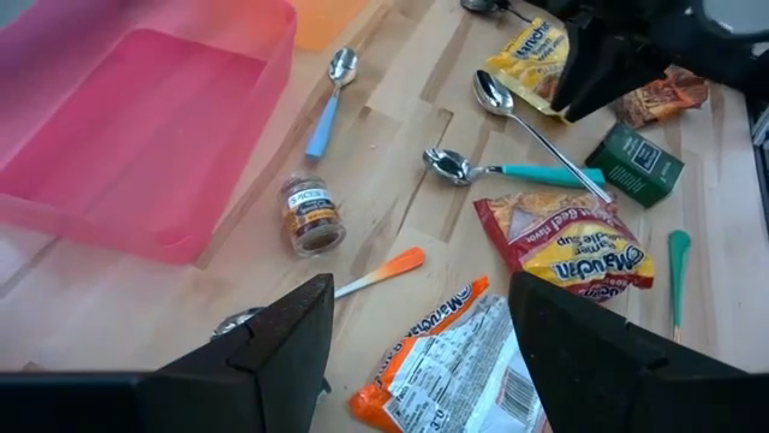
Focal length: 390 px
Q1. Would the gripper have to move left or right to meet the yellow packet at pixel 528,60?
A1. Right, no doubt.

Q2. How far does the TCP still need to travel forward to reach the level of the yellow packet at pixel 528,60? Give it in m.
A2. Close to 0.376 m.

